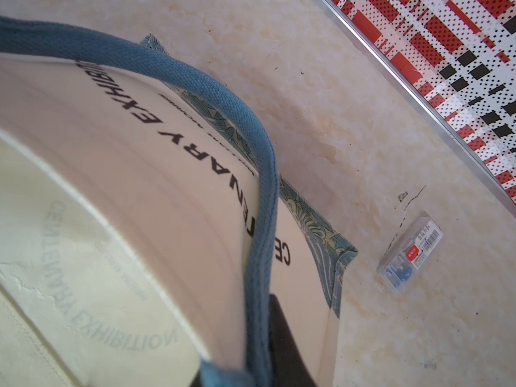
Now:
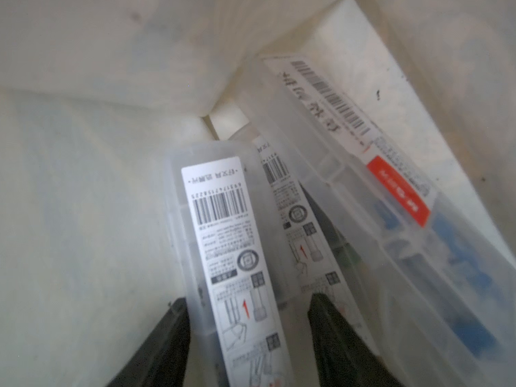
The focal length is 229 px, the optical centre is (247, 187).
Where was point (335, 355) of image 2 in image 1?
on the gripper
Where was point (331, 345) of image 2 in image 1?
on the gripper
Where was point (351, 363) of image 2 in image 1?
on the gripper
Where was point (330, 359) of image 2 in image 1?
on the gripper
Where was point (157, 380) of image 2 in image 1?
on the gripper
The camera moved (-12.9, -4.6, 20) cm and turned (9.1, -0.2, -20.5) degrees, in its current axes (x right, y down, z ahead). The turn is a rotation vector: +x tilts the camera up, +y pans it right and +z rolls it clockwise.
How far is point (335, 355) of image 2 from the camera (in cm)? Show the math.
In image 1: it moves with the camera, so can't triangulate
Depth ≈ 7.2 cm
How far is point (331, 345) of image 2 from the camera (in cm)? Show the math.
In image 1: it moves with the camera, so can't triangulate
Depth ≈ 7.5 cm
